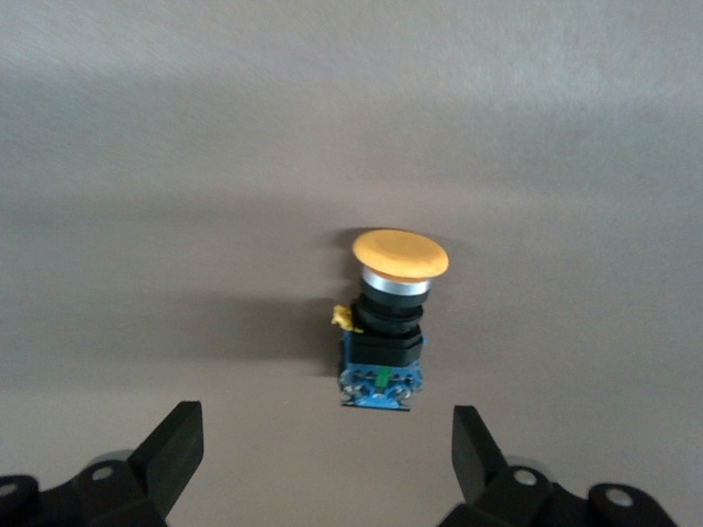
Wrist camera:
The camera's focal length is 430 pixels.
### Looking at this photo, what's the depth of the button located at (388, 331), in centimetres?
17.9 cm

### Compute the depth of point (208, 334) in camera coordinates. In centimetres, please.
20.3 cm

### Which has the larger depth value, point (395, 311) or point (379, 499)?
point (379, 499)

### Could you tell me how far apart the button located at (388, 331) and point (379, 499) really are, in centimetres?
13.1 cm

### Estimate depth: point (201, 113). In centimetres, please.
16.6 cm

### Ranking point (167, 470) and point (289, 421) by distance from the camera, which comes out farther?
point (289, 421)

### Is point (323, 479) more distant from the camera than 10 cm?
yes

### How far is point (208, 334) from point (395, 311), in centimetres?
9.3 cm

